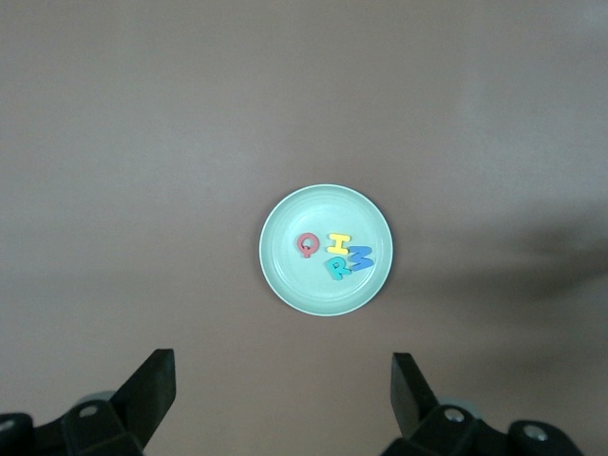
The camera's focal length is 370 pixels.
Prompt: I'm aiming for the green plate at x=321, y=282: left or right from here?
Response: right

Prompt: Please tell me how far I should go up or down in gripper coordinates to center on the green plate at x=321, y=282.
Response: down 5.3cm

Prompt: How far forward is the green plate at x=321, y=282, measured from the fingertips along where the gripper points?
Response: 40.9cm

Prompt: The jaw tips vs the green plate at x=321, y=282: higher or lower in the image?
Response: lower

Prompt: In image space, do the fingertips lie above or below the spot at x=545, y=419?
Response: above

